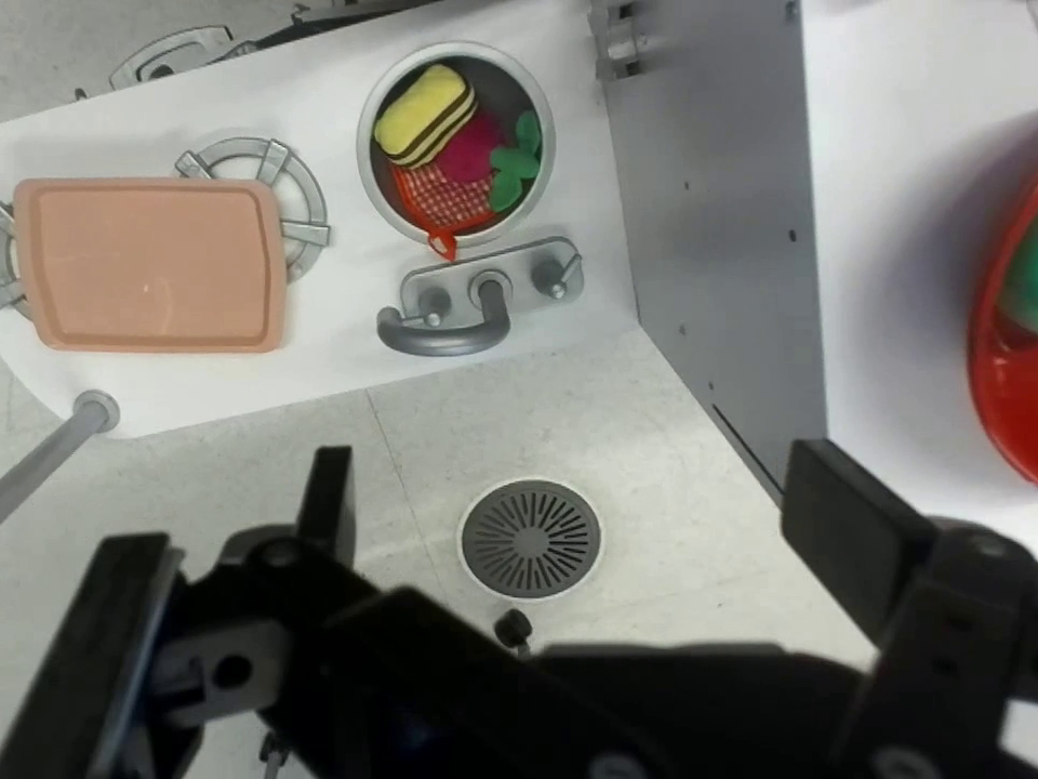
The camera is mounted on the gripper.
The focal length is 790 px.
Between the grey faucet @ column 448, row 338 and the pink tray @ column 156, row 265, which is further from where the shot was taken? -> The pink tray
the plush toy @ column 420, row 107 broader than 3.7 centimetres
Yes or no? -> Yes
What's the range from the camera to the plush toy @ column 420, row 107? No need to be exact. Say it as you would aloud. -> Sixty-four centimetres
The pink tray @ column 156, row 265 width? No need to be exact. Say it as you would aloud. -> Fifteen centimetres
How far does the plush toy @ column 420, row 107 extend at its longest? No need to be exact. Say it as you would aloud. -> Eight centimetres
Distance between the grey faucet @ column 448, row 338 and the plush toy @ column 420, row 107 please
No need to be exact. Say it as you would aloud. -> Twenty-one centimetres
